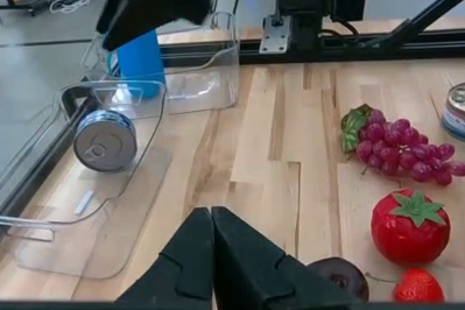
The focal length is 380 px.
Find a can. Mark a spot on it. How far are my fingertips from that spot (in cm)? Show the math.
Where the fingertips would meet: pixel (212, 221), depth ≈ 11.0 cm
Can: pixel (106, 141), depth ≈ 51.3 cm
Forward = object depth - fingertip depth = 51.3 - 11.0 = 40.3 cm
Right of the fingertips ≈ -10.5 cm
Down from the fingertips ≈ -3.7 cm
Total distance = √(forward² + right² + down²) = √(40.3² + (-10.5)² + (-3.7)²) = 41.8 cm
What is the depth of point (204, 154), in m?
0.546
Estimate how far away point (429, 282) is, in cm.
31.4
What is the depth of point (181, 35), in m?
0.868
